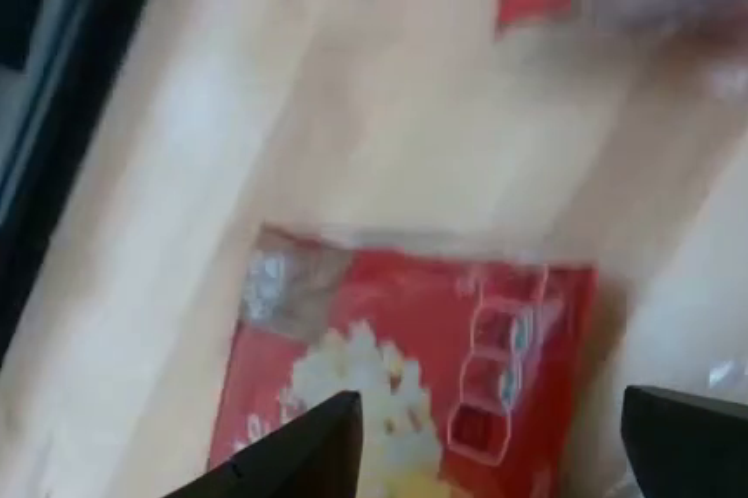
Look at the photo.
Compute the distance between the fingertips and the popcorn bag at pixel (441, 361). Measure in cm. A rough figure will do.
2 cm

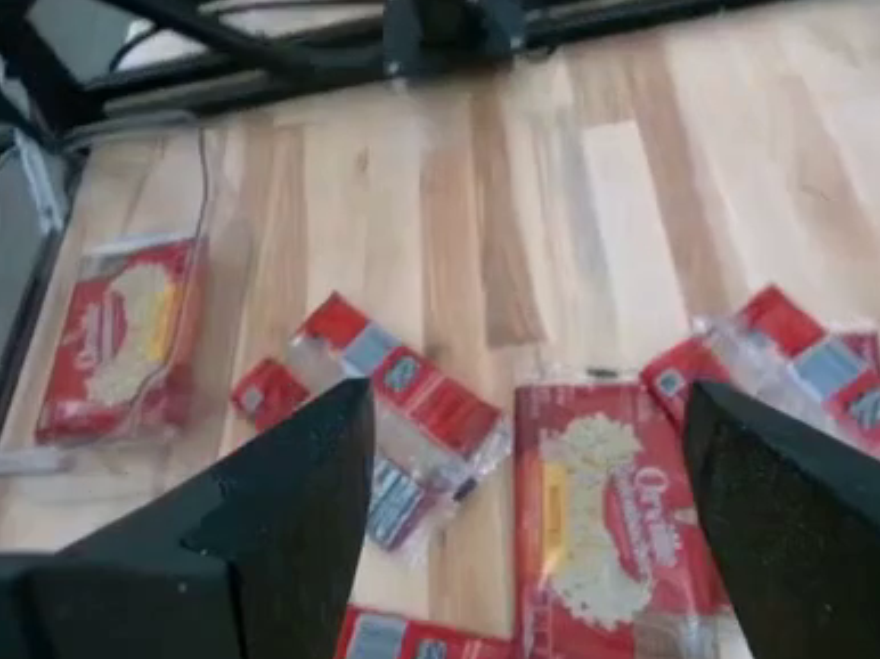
Compute the distance between the fingertips and the red popcorn bag at pixel (402, 655). Measure in cm. A rough figure will do.
34 cm

